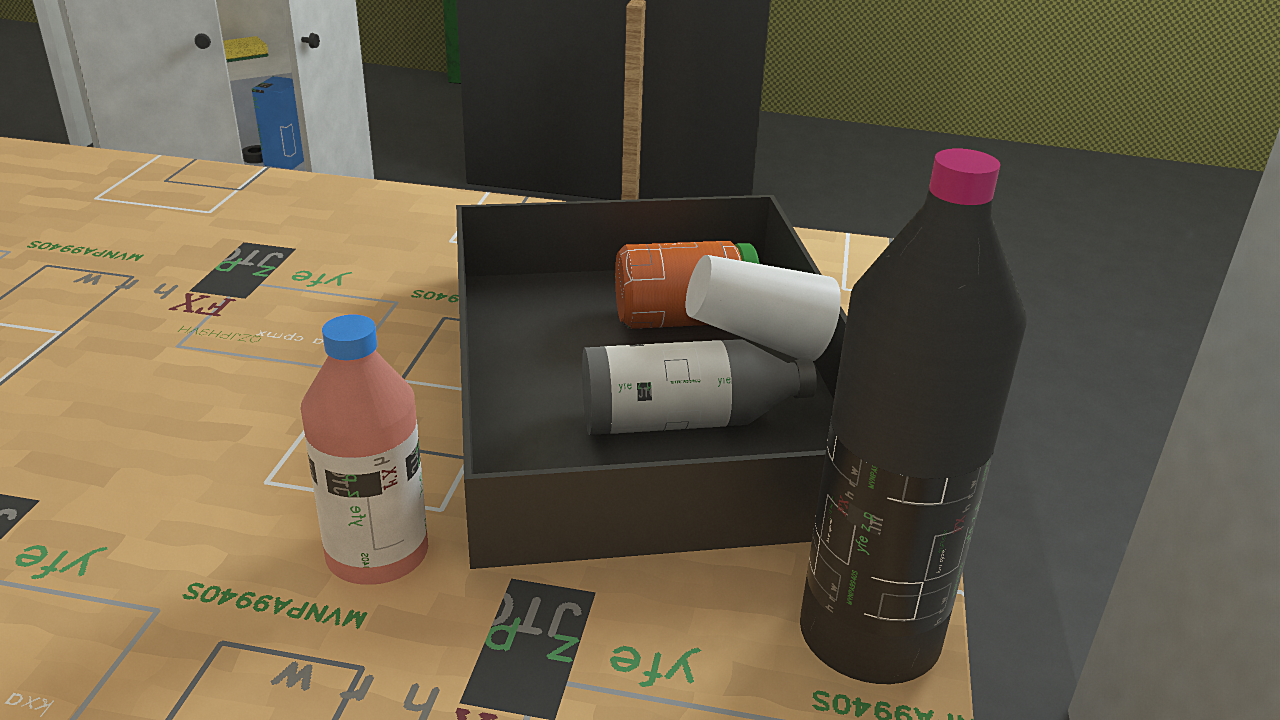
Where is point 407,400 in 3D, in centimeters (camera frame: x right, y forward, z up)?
(-14.0, 66.3, -2.4)

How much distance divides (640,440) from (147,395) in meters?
0.39

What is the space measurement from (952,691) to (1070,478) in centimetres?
136.8

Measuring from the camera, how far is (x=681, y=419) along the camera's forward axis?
0.82 metres

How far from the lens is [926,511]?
0.58m

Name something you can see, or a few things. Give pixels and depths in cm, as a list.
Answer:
- cup (766, 304): 82.8 cm

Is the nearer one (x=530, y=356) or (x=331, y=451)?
(x=331, y=451)

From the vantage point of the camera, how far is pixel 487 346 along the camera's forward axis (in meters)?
0.94

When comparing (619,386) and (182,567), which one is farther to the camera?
(619,386)

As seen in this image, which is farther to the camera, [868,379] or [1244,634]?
[1244,634]

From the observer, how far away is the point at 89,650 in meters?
0.65

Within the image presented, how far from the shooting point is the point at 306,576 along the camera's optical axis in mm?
709

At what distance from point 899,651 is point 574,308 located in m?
0.47

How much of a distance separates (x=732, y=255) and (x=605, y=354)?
18.9 cm

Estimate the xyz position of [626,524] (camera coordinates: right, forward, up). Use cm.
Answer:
(-0.9, 71.9, -10.7)

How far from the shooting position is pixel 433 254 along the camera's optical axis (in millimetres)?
1088

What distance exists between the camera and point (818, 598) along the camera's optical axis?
0.65m

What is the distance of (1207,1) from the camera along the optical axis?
9.565 ft
